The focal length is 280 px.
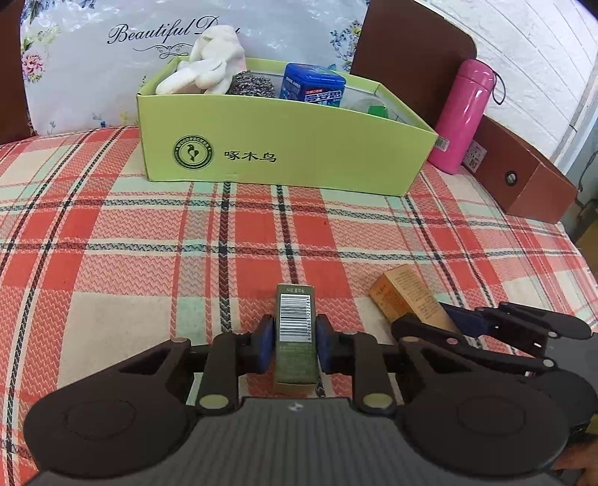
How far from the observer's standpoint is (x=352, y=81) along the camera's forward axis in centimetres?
32.4

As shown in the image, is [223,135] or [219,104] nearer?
[219,104]

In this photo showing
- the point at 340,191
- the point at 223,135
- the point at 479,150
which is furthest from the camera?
the point at 479,150

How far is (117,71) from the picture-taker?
0.249 m

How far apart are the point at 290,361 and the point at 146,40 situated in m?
0.379

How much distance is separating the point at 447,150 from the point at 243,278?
0.364 metres

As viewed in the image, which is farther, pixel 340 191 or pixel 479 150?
pixel 479 150

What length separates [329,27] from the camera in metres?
0.266

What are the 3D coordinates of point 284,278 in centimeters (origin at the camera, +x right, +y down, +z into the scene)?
(-0.7, 1.8, 19.8)

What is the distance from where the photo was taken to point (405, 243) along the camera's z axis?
258mm

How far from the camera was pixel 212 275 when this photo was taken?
185 mm

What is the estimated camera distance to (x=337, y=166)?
0.254 m

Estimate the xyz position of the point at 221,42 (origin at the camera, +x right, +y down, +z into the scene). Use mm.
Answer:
(-75, -215, 216)

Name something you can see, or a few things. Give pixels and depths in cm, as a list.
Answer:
- barcode [295,314]: 14.4 cm
- gold carton [404,295]: 17.9 cm
- open lime-green box [284,150]: 23.2 cm
- steel scourer [250,84]: 21.5 cm
- blue tin [312,84]: 24.8 cm

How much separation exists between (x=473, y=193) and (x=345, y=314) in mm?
330

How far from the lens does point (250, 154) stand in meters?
0.231

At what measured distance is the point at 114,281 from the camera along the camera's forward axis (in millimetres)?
162

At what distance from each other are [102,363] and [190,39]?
0.350 m
